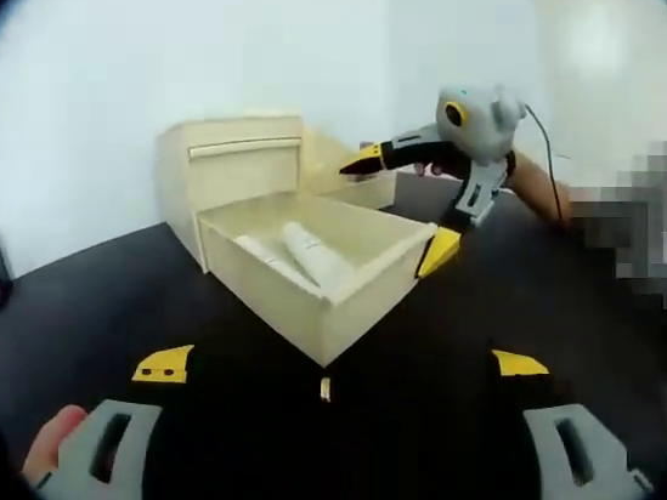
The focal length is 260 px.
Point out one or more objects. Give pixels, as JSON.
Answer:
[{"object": "black counter", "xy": [97, 299]}]

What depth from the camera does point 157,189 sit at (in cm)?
35.0

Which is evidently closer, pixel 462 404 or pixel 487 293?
pixel 462 404

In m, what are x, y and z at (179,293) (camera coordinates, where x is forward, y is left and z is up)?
(0.200, 0.139, -0.040)

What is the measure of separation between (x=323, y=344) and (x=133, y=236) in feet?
1.234

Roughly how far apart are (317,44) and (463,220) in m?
0.558

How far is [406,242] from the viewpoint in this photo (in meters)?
0.164

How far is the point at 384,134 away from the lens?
774 mm

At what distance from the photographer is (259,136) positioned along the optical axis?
0.226 meters

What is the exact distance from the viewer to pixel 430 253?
0.647ft

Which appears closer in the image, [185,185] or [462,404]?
[462,404]

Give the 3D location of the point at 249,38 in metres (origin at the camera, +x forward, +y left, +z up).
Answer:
(0.353, 0.170, 0.406)

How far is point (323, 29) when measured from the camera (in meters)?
0.458

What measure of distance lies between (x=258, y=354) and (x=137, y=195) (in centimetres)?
36.4

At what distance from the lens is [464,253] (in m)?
0.275

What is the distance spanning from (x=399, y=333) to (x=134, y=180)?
0.432 metres

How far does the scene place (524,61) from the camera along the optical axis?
41.7 cm

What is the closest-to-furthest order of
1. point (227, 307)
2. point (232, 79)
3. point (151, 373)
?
point (151, 373) < point (227, 307) < point (232, 79)
